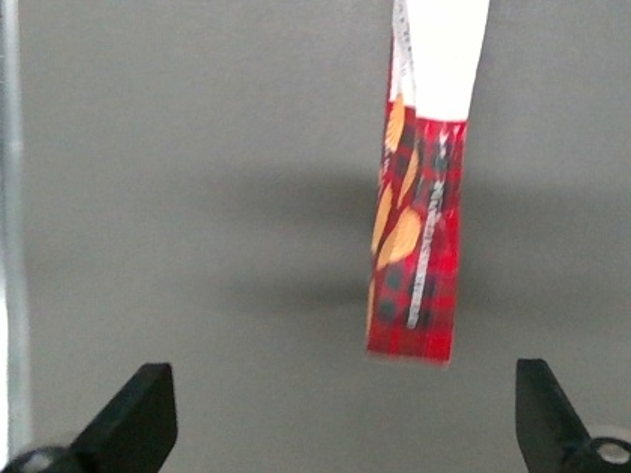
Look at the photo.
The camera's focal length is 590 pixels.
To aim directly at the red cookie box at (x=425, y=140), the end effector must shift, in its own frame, up.
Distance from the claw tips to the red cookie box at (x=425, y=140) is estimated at 132 mm.
